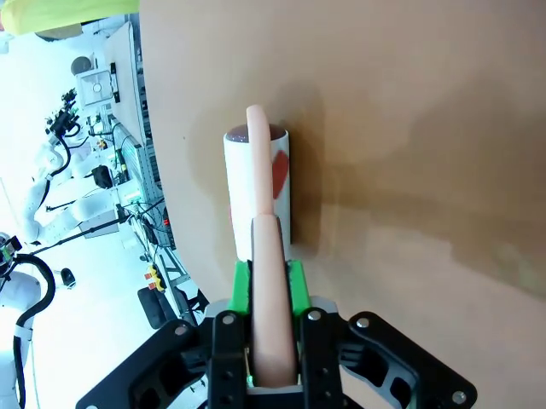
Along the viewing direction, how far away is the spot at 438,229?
13.7 cm.
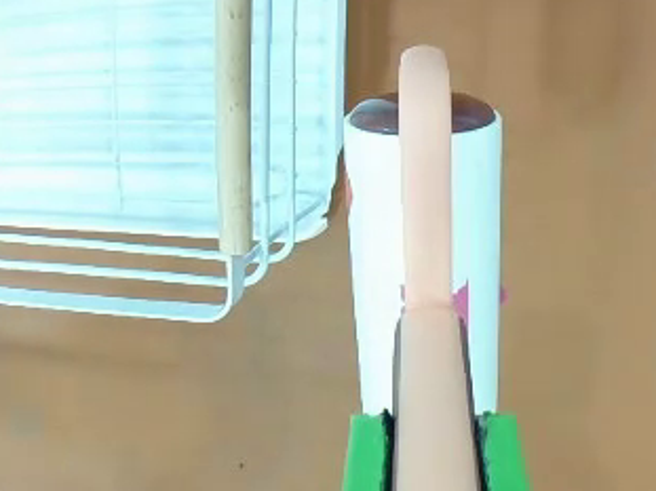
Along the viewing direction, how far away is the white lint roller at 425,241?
17.1 cm.
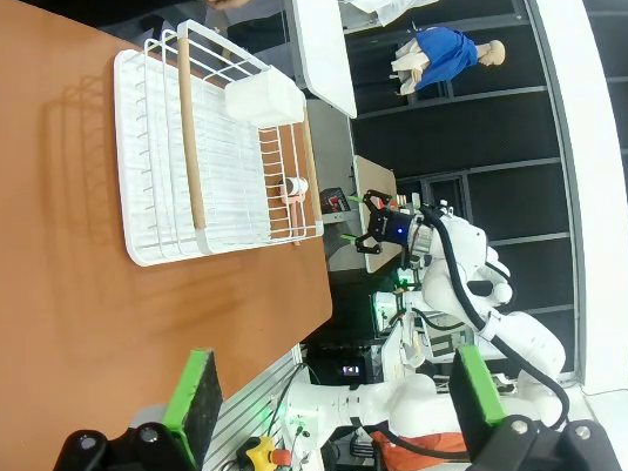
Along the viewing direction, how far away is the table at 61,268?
41.8 cm.
